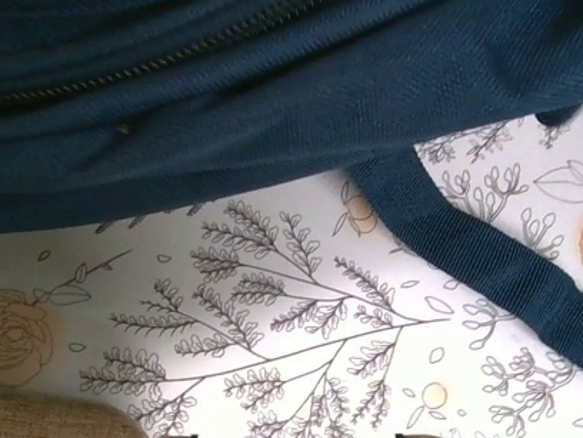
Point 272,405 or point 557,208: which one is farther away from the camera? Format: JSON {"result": "point 557,208"}
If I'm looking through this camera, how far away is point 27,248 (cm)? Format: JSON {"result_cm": 17.0}
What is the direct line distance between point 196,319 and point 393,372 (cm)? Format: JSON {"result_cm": 6.9}
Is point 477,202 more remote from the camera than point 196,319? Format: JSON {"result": true}
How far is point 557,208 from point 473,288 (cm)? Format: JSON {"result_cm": 4.9}
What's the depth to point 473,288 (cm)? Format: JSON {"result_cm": 19.5}
